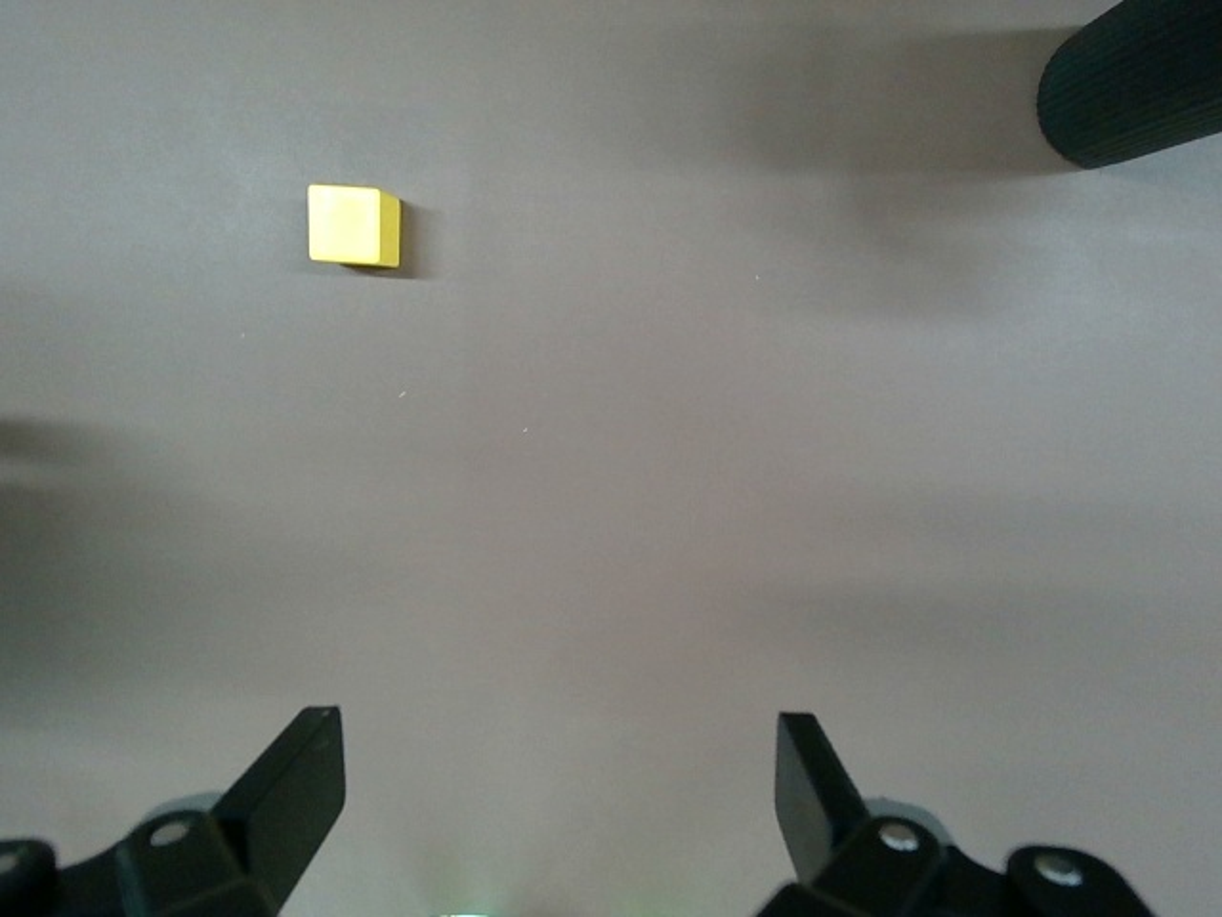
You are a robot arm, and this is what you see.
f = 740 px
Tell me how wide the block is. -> My estimate is 6.3 cm.
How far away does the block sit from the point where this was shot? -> I'd estimate 50.3 cm.
